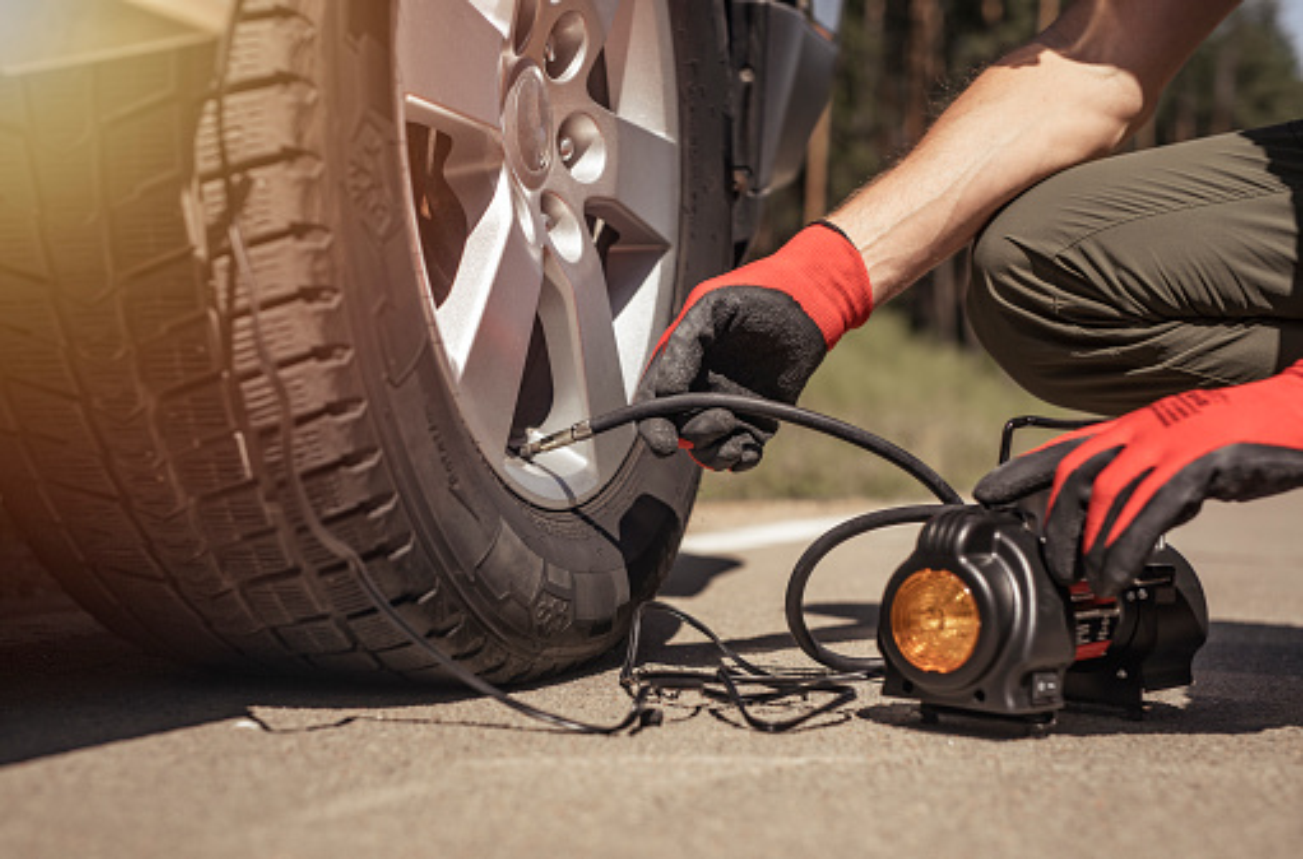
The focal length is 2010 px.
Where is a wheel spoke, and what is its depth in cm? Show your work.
Location: (493, 314)
Edges: (480, 437), (506, 177)
Apparent size = √((506 - 480)² + (437 - 177)²) = 261 px
Physical size ≈ 15.9 cm
Depth = focal length × physical size / apparent size = 2010 × 15.9 / 261 = 122.4 cm
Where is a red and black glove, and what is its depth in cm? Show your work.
Location: (756, 342)
Edges: (656, 452), (850, 240)
Apparent size = √((850 - 656)² + (452 - 240)²) = 287 px
Physical size ≈ 18.1 cm
Depth = focal length × physical size / apparent size = 2010 × 18.1 / 287 = 126.8 cm
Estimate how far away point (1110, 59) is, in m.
1.331
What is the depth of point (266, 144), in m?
1.015
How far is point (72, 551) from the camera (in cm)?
110.5
